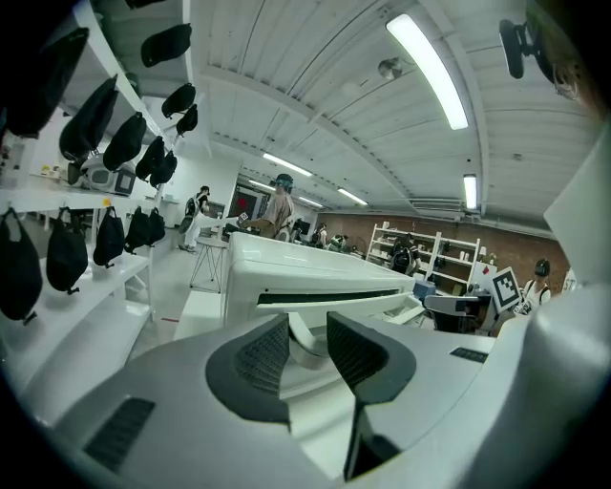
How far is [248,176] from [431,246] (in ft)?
19.110

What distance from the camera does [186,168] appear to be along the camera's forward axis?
3133 millimetres

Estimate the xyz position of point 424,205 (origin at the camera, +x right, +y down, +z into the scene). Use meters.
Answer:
(3.144, -0.969, 3.153)

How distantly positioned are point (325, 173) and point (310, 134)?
1.658 metres

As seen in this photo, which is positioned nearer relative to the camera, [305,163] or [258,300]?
[258,300]

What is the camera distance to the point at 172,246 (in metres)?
2.646

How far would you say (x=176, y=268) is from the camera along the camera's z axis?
1.903m

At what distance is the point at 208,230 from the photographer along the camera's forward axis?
11.836 feet

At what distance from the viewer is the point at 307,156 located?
10.465ft

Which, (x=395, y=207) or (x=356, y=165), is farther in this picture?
(x=395, y=207)

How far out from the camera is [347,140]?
2.091m

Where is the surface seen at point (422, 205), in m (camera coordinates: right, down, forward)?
(3.110, -0.974, 3.191)

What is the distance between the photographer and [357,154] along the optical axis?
2278 mm

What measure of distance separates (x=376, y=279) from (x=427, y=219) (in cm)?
456.3

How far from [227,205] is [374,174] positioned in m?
4.133

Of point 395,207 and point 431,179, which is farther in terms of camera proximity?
point 395,207

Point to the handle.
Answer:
(306,345)

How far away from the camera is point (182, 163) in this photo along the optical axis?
3.035 meters
